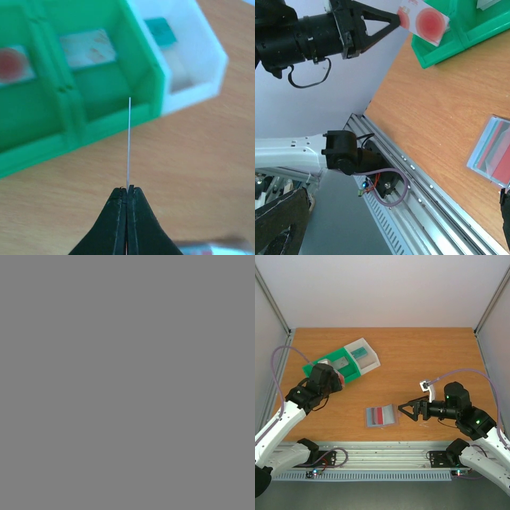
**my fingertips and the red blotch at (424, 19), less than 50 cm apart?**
Yes

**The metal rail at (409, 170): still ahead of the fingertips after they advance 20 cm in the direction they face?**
Yes

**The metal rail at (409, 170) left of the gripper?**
No

